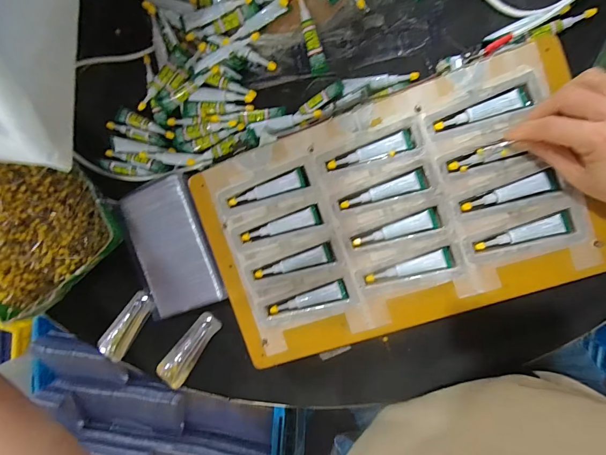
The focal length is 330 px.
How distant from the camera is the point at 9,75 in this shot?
0.697ft

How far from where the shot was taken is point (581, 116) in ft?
0.84

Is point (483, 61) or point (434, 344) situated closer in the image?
point (483, 61)

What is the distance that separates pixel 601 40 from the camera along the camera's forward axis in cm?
32.2

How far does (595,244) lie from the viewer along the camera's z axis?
30.7 centimetres

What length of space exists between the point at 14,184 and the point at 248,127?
292 mm

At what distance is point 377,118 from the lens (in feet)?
1.08

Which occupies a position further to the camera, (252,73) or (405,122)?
(252,73)

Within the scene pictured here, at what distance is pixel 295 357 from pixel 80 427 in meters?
0.61

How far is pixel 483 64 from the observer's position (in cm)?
31.2

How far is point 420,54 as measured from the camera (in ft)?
1.17

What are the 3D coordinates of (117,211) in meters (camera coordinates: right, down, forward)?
(-0.230, -0.020, 0.406)

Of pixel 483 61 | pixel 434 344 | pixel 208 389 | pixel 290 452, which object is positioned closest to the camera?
pixel 483 61

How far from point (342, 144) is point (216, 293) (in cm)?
22.2

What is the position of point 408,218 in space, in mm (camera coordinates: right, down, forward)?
(108, -9, 334)

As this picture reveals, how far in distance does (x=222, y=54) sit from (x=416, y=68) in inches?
8.38

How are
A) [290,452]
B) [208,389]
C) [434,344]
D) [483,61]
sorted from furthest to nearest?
[290,452] > [208,389] > [434,344] > [483,61]

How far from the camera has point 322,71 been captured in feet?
1.22

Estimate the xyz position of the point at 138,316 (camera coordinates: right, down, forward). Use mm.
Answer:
(-208, 112, 415)

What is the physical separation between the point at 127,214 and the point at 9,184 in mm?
145

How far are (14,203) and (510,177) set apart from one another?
55.4 cm

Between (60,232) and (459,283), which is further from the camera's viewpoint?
(60,232)

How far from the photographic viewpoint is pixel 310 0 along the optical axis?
36.6cm
